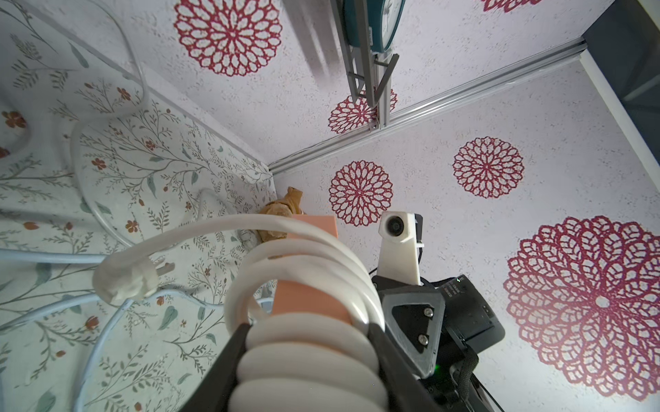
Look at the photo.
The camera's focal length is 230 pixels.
Please report the distance between the lens and point [298, 114].
24.9 inches.
Give the depth of point [150, 328] relative to the camera.
Estimated at 11.0 inches.
Need to know the nearer one: point [494, 360] or point [340, 40].
Point [340, 40] is closest.
How far away from the viewer does point [362, 185] sit?
Around 30.3 inches.
For this image, is point [487, 166] less than 40 inches away from the camera? Answer yes or no.
yes
